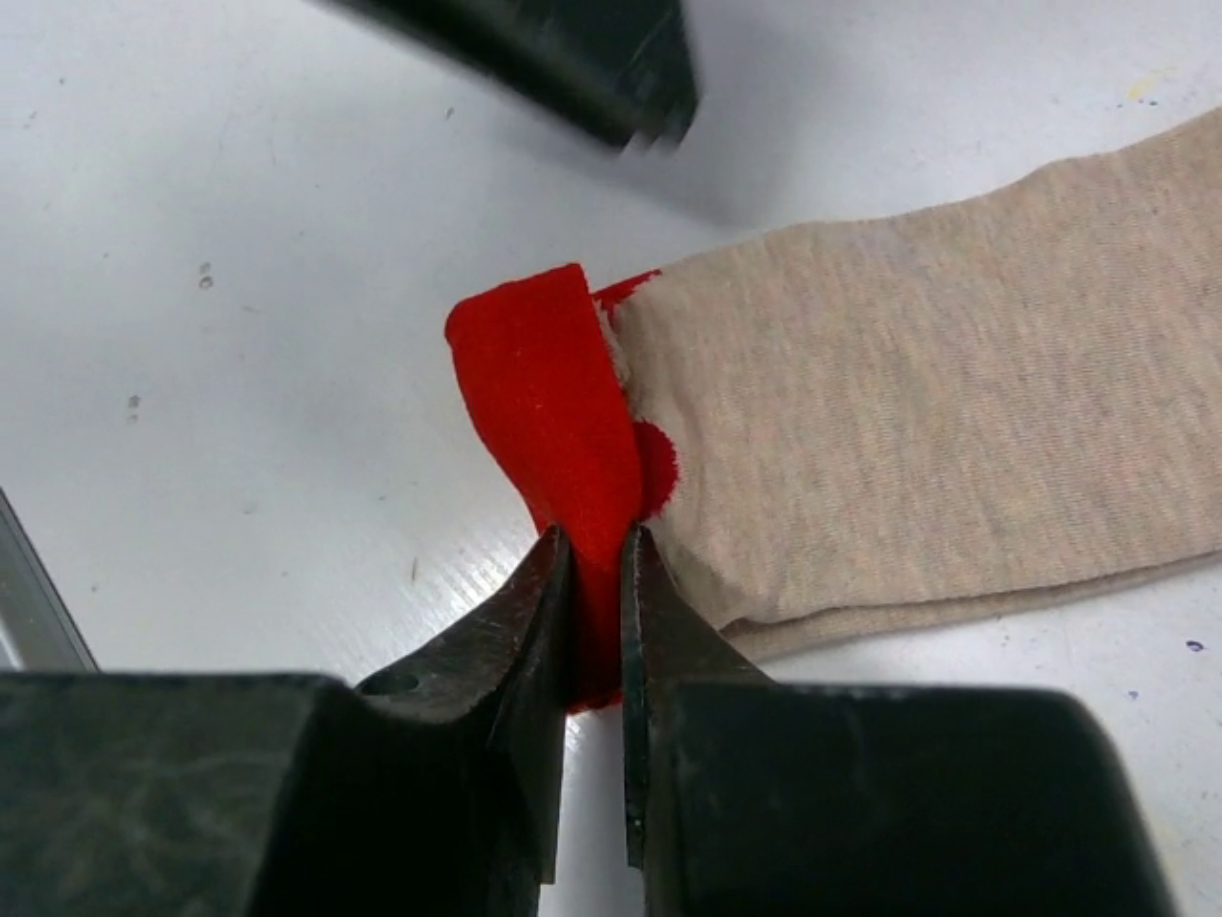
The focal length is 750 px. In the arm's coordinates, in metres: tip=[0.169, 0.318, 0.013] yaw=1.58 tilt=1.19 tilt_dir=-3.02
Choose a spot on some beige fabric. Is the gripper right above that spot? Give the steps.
Beige fabric: at (936, 415)
Going straight down, the gripper lands at: (599, 547)
Gap right in the image ≈ 0.066 m
Gap up in the image ≈ 0.024 m
Image right, in the arm's axes = (cos(yaw), sin(yaw)) = (cos(1.58), sin(1.58)) = (-0.009, 1.000)
Image up, in the arm's axes = (-sin(yaw), cos(yaw)) = (-1.000, -0.009)
Move = gap right * image right + gap up * image up = 0.066 * (-0.009, 1.000) + 0.024 * (-1.000, -0.009) = (-0.025, 0.066) m
Goal = tip + move = (0.169, 0.318) + (-0.025, 0.066) = (0.144, 0.384) m
Distance to move = sqrt((-0.025)^2 + 0.066^2) = 0.071 m
Lined up (within 0.02 m)? 0.071 >= 0.02, so no
